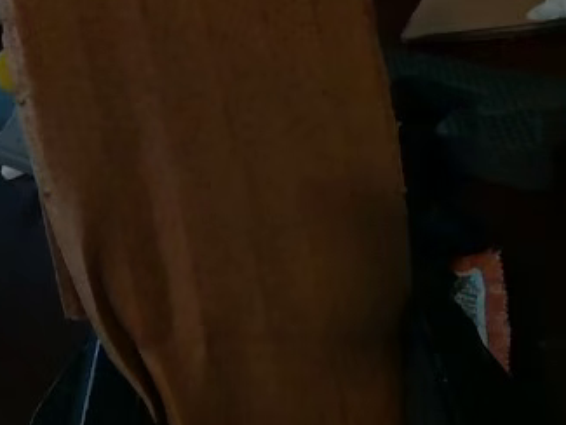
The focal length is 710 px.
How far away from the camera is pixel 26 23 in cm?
6.5

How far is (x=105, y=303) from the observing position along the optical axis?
6.8 centimetres

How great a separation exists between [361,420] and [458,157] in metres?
0.159

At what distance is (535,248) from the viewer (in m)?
0.201

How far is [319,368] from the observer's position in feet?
0.251

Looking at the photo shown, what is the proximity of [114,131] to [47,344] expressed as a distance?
20.4 cm

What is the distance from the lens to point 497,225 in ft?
0.696

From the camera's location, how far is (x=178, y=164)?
0.228 ft

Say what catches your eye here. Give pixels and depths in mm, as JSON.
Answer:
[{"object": "cardboard strip", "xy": [195, 115], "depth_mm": 70}]

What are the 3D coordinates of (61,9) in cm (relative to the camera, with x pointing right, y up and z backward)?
(-2.2, 2.0, -6.6)

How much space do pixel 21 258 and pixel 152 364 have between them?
25.2cm

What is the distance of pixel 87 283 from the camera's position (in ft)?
0.219

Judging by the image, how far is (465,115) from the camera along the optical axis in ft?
0.733

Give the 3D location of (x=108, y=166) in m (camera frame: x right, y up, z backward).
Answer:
(-0.017, 0.005, -0.067)

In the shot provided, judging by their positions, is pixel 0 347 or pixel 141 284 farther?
pixel 0 347

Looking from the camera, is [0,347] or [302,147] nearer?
[302,147]
